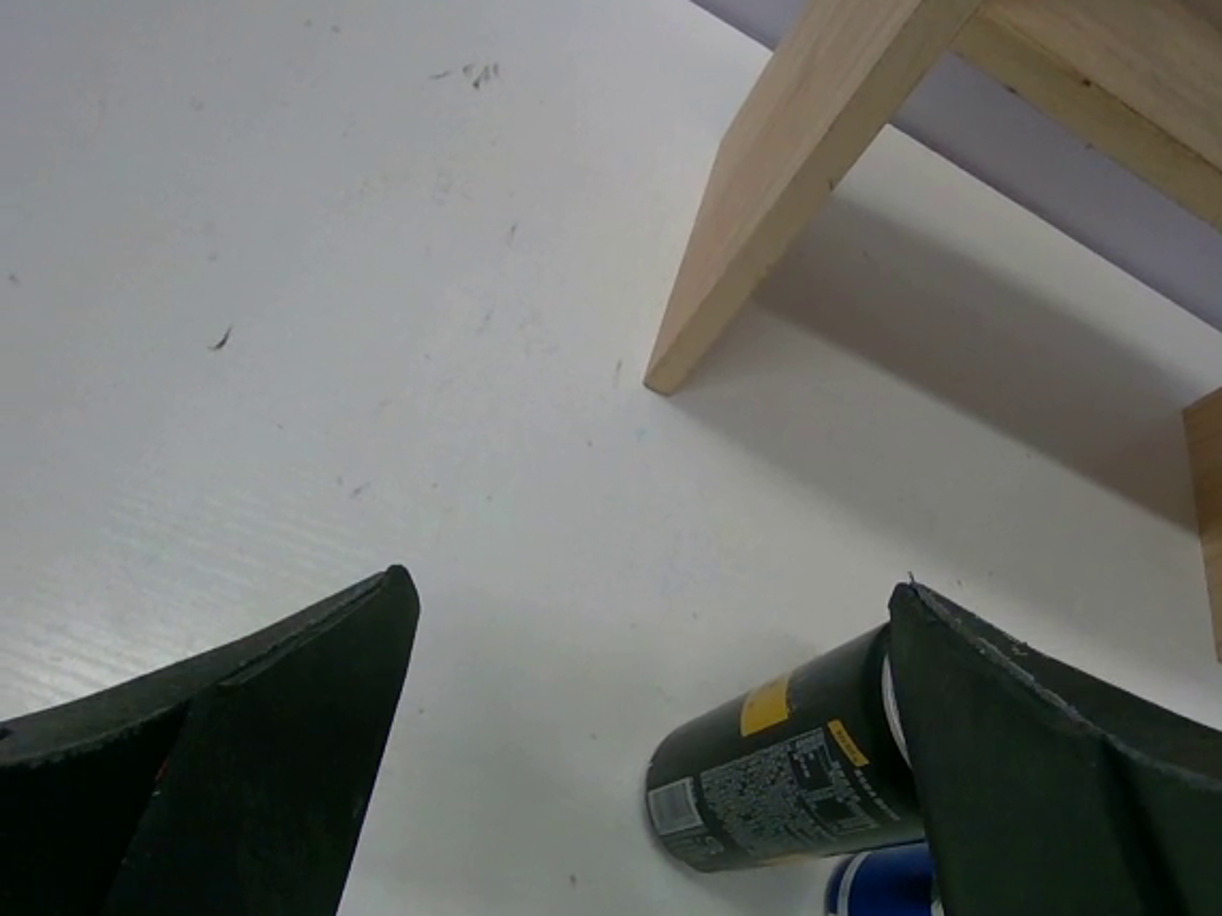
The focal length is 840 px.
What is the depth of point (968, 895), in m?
0.11
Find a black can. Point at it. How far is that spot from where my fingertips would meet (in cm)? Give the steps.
Where the fingertips would meet: pixel (648, 599), depth ≈ 14.9 cm
Black can: pixel (797, 771), depth ≈ 22.8 cm
Forward = object depth - fingertip depth = 22.8 - 14.9 = 7.9 cm
Right of the fingertips ≈ 3.8 cm
Down from the fingertips ≈ 5.6 cm
Distance = √(forward² + right² + down²) = √(7.9² + 3.8² + 5.6²) = 10.4 cm
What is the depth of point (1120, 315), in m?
0.62
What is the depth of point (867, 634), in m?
0.22
